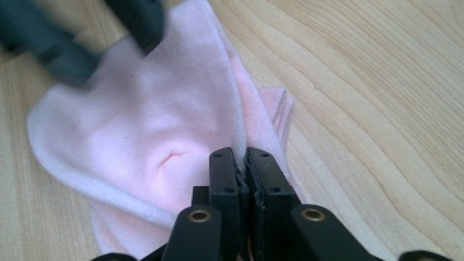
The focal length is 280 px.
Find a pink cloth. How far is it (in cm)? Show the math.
Position in the image: (124, 136)
Opposite edges: (80, 191), (248, 78)
Apparent size = sqrt((248 - 80)^2 + (191 - 78)^2) = 202 px
Physical size ≈ 7.8 cm
Distance = focal length * physical size / apparent size = 280 * 7.8 / 202 = 10.8 cm
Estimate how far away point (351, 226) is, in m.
0.113
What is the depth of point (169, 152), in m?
0.106
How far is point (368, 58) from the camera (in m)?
0.158
